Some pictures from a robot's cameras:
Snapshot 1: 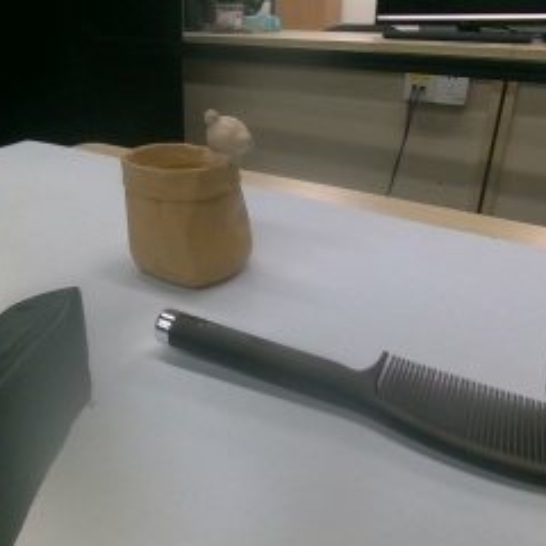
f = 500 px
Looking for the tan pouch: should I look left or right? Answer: left
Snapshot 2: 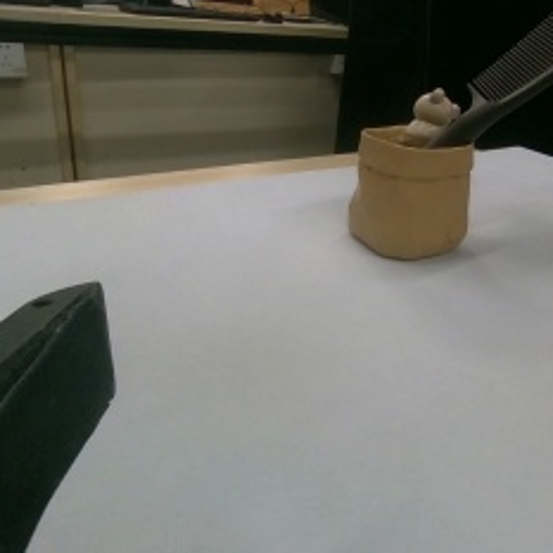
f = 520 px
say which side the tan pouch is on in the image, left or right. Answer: right
